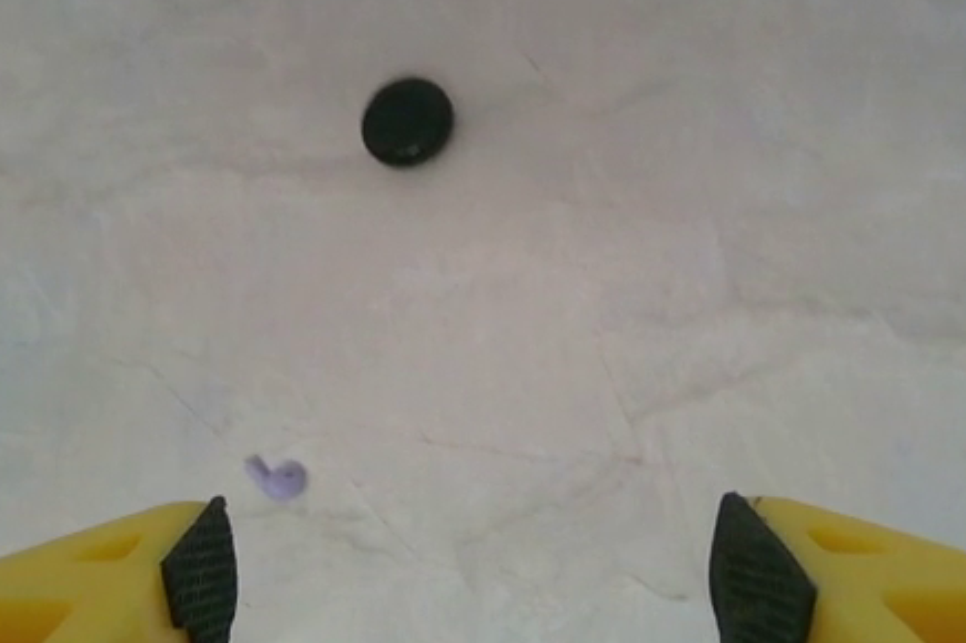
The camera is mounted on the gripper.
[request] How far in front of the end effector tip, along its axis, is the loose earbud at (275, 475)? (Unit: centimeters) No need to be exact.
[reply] 25
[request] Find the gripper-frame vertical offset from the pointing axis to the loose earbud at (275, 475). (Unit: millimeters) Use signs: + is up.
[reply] -225
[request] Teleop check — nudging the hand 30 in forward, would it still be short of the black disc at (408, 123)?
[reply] no
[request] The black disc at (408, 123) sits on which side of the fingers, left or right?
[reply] left
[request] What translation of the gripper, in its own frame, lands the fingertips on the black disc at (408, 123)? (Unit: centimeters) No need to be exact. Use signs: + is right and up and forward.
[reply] (-3, -8, 35)
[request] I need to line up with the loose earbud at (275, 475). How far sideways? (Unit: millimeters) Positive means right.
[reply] -90
